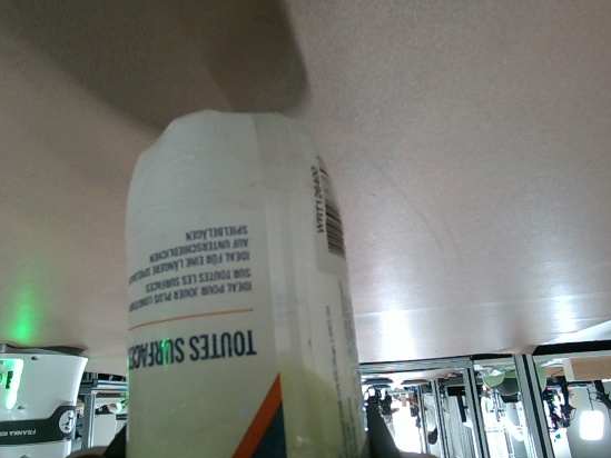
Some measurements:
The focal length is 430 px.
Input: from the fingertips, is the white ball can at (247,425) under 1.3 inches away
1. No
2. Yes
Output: 1
